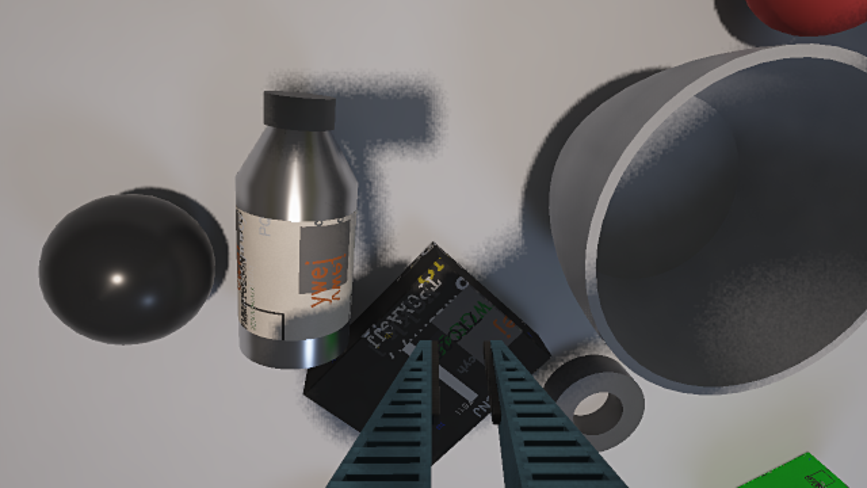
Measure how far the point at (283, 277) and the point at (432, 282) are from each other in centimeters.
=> 8
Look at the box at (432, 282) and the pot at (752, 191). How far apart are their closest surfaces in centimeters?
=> 4
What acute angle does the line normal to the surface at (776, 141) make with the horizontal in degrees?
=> 16
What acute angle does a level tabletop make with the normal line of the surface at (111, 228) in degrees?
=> 39
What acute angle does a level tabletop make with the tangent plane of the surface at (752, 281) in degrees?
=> 77
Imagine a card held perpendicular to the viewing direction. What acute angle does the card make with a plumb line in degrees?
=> 69
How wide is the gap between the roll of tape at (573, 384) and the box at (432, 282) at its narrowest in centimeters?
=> 3
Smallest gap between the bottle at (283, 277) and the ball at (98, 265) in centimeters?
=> 1
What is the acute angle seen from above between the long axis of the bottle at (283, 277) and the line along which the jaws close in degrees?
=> 84
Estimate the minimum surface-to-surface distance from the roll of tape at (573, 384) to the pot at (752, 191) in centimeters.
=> 5
